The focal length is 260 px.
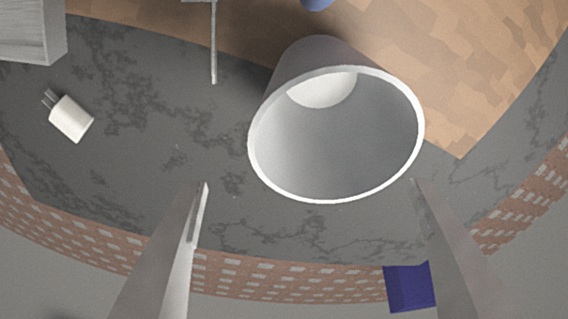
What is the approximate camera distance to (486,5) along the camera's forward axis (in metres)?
0.125

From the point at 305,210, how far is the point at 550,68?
334mm

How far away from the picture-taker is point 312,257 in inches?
15.91

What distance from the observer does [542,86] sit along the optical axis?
6.55 inches

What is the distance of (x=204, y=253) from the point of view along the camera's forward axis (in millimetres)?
2422

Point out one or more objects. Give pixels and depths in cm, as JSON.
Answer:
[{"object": "charger", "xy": [68, 115], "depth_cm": 16.7}, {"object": "hex key", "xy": [213, 28], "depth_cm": 14.8}, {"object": "cup", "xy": [333, 124], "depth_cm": 18.2}]

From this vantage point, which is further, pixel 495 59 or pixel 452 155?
pixel 452 155

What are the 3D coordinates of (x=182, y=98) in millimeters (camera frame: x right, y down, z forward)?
(-81, -49, 189)

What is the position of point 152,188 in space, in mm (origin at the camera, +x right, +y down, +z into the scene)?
(-154, 34, 271)

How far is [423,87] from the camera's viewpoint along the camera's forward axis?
0.182m

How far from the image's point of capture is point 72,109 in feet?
0.565

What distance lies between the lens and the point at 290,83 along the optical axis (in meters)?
0.095

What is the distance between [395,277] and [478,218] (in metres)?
1.795

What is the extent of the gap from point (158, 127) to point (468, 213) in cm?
44.2

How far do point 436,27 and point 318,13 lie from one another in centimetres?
8.8

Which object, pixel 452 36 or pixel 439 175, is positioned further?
pixel 439 175

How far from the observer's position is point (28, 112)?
18.1 centimetres

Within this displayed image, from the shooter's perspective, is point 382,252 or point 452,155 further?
point 382,252
